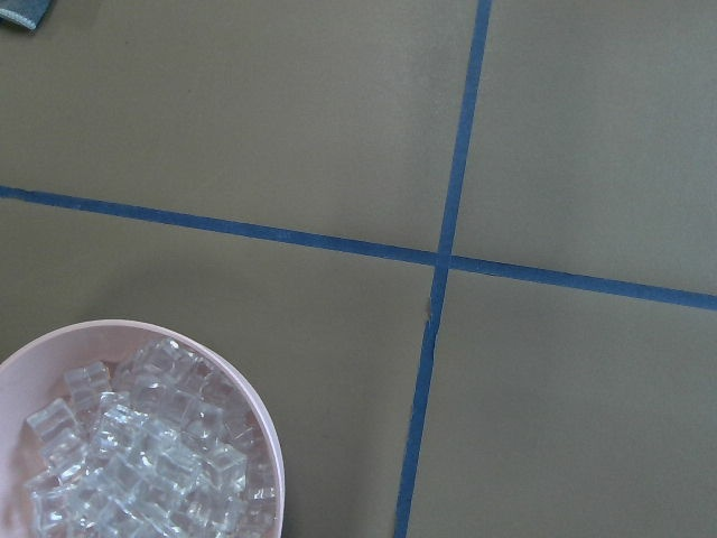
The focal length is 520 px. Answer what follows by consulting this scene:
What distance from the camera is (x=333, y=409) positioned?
0.378 m

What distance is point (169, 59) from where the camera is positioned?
42.2 cm

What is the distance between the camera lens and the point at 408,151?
39.4 centimetres

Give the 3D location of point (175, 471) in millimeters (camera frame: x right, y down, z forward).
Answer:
(-114, 126, 321)

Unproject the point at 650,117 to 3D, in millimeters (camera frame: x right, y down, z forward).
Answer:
(214, -111, 381)

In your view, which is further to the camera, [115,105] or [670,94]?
[115,105]

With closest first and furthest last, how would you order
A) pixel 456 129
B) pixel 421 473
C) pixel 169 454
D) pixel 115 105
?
pixel 169 454 → pixel 421 473 → pixel 456 129 → pixel 115 105

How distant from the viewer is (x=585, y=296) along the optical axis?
0.371m

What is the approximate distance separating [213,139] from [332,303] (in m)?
0.161

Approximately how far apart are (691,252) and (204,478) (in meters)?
0.363

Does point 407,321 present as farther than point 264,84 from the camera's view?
No

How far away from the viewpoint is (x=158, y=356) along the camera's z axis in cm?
33.6

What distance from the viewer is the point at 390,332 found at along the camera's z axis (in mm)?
380

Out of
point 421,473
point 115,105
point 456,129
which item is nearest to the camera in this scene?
point 421,473

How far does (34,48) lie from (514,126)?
0.401 meters

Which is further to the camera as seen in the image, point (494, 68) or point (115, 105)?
point (115, 105)

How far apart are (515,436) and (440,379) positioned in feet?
0.212

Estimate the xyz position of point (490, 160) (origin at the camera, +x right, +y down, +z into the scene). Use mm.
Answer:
(97, -80, 388)

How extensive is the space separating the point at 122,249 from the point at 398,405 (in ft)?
0.802

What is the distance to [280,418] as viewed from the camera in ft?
1.247

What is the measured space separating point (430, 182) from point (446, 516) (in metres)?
0.240

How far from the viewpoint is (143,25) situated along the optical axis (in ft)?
1.403

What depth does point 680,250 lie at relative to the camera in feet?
1.208
